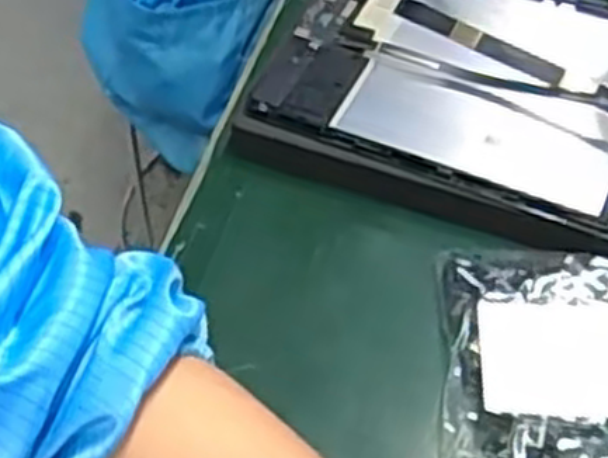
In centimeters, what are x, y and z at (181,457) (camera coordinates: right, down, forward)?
(-3.9, 7.2, 32.4)

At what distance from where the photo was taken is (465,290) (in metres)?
0.459

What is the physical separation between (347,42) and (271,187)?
87 mm

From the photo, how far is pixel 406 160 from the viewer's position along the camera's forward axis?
48.6 centimetres

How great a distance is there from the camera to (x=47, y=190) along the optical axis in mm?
344

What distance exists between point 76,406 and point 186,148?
684mm

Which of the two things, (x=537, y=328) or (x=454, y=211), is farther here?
(x=454, y=211)

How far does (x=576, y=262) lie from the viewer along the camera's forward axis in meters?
0.460

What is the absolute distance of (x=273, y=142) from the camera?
0.507 meters

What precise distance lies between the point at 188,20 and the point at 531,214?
1.547ft

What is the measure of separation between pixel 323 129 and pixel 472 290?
0.107 meters

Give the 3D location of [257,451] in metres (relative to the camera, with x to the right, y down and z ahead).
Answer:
(-0.015, 0.072, 0.333)

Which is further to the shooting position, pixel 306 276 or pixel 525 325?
pixel 306 276

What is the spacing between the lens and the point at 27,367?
0.310 meters

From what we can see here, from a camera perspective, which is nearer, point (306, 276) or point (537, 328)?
point (537, 328)

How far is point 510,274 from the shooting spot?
1.509 ft

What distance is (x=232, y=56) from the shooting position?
35.16 inches

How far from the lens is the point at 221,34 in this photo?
2.872ft

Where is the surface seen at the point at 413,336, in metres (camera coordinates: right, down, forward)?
(0.047, 0.047, 0.455)

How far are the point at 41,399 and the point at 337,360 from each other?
0.170 meters

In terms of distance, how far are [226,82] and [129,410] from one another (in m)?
0.620
